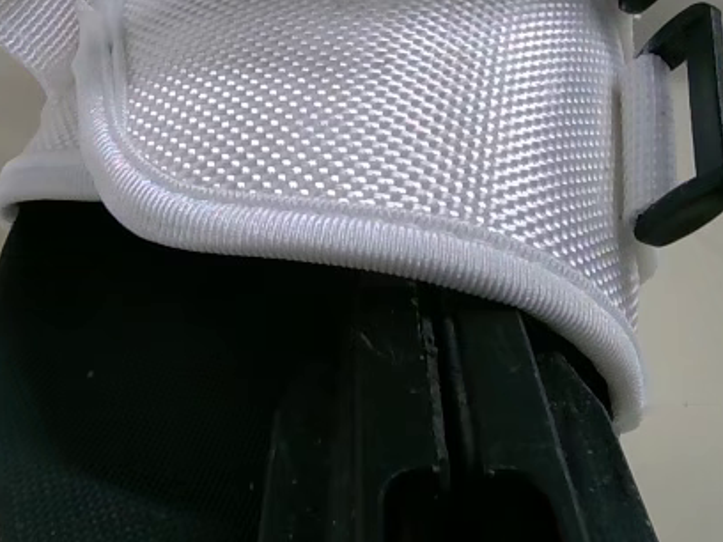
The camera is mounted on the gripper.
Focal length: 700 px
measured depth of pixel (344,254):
70 millimetres
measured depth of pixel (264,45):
86 millimetres
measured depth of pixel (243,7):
91 millimetres
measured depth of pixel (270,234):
70 millimetres
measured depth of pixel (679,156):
92 millimetres
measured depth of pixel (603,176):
89 millimetres
